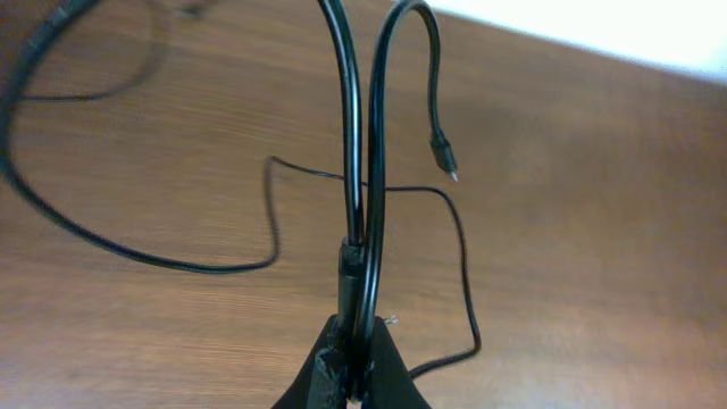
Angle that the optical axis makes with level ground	71 deg
